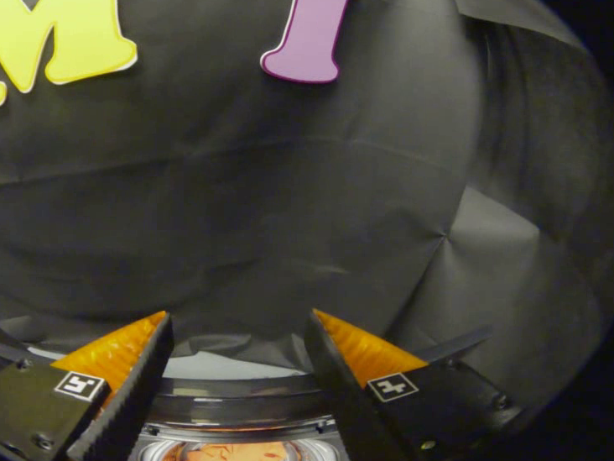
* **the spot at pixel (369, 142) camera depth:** 0.489 m
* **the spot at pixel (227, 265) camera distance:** 0.630 m
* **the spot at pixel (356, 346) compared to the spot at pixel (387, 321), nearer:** The spot at pixel (356, 346)
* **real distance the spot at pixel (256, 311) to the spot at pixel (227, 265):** 0.243 m
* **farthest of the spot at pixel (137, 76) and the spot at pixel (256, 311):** The spot at pixel (256, 311)
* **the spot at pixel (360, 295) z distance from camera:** 0.683 m
